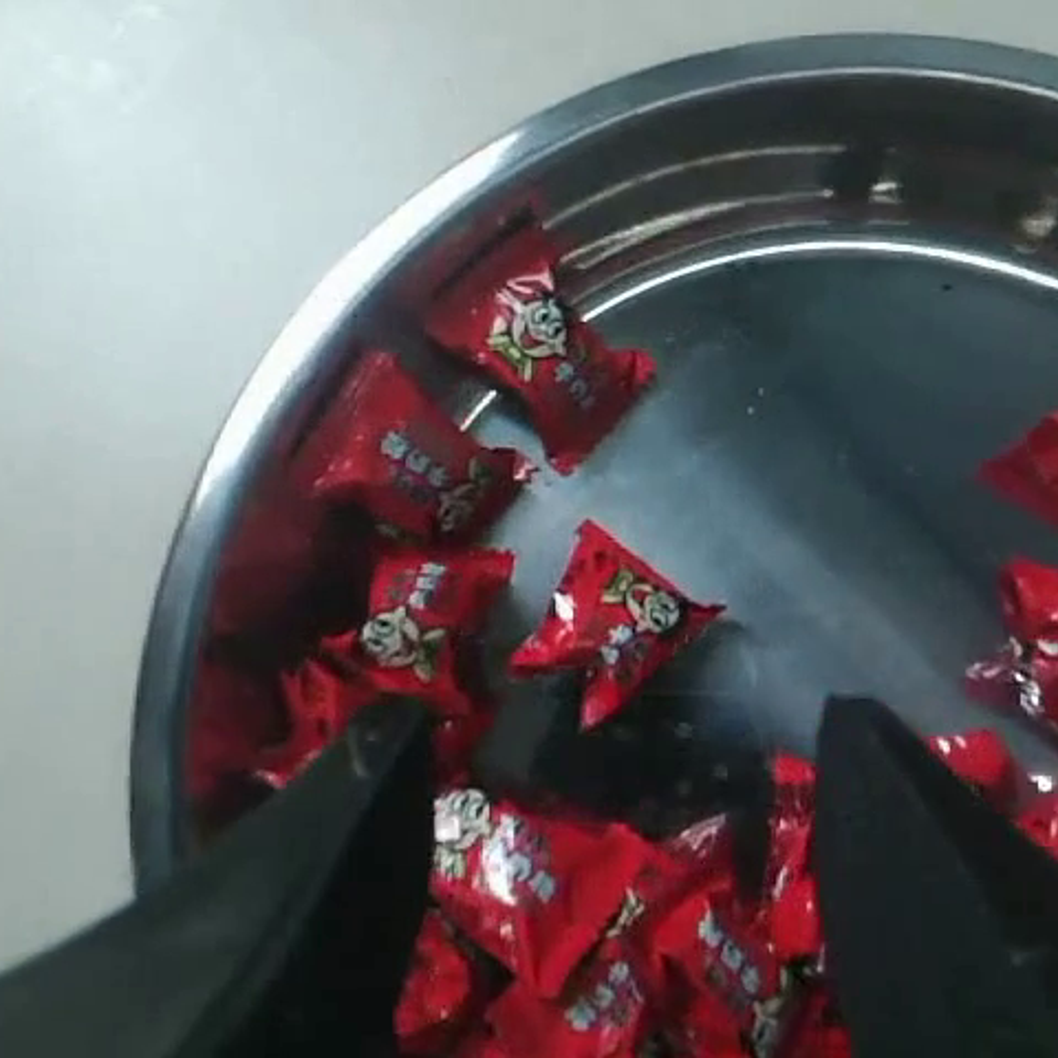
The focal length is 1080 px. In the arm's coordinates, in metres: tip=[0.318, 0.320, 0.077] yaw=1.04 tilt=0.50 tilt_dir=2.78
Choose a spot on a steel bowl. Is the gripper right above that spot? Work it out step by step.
Steel bowl: pixel (860, 131)
Where the gripper would land: (663, 712)
Offset right in the picture ~ 0.035 m
Offset up in the picture ~ 0.106 m
Picture right, in the arm's axes = (cos(yaw), sin(yaw)) = (cos(1.04), sin(1.04)) = (0.506, 0.862)
Picture up, in the arm's axes = (-sin(yaw), cos(yaw)) = (-0.862, 0.506)
Move = offset right * picture right + offset up * picture up = 0.035 * (0.506, 0.862) + 0.106 * (-0.862, 0.506) = (-0.074, 0.084) m
New position = tip + move = (0.318, 0.320) + (-0.074, 0.084) = (0.244, 0.404) m
Distance to move = sqrt((-0.074)**2 + 0.084**2) = 0.112 m
Lined up (within 0.02 m)? 0.112 >= 0.02, so no
